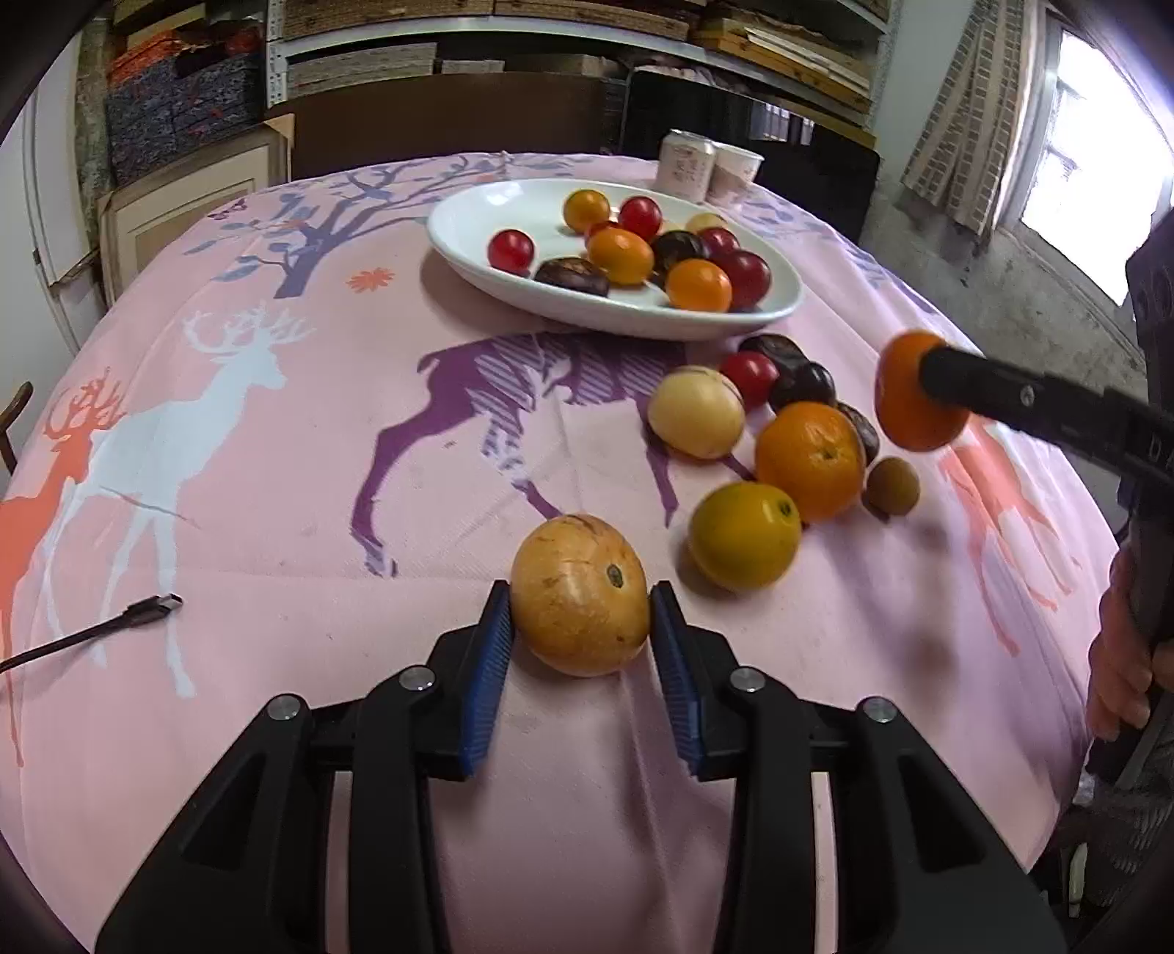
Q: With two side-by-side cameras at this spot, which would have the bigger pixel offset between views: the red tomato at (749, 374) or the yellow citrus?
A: the yellow citrus
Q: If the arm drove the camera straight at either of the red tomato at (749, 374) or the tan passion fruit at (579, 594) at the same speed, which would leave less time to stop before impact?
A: the tan passion fruit
